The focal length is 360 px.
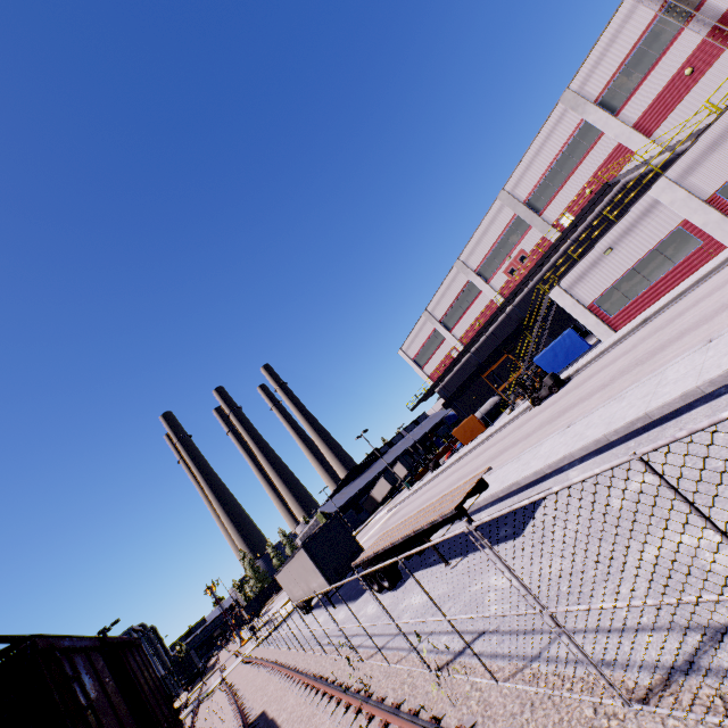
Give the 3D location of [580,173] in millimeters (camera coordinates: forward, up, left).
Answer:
(28781, 15065, -17134)

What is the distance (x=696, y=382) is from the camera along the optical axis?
8.04 metres

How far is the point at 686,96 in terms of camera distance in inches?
917

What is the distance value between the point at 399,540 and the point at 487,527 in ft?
10.3

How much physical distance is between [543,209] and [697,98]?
10818 millimetres

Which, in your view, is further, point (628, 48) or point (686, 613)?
point (628, 48)

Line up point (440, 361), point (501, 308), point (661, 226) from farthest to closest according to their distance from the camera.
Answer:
point (440, 361)
point (501, 308)
point (661, 226)

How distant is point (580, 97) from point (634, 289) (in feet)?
50.6

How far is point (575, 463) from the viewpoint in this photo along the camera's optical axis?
11203 mm

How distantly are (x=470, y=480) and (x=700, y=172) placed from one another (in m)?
20.6

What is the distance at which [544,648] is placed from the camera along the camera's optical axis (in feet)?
16.5

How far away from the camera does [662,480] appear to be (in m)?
2.33

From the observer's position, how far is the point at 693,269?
20453 millimetres

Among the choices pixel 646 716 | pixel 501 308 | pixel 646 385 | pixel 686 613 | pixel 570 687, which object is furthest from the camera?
pixel 501 308

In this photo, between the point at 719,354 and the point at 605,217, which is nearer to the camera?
the point at 719,354

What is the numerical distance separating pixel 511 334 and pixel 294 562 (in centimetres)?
2865

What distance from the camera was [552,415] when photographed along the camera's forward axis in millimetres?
18875

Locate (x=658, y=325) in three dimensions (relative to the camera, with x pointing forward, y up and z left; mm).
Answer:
(17375, 1819, -14036)

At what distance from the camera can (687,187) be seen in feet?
63.2

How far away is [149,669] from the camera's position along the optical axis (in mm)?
13234

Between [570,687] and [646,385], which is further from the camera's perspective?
[646,385]

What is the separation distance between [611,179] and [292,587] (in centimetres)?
3939

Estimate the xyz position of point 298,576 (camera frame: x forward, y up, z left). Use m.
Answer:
(24.22, -14.11, 4.35)
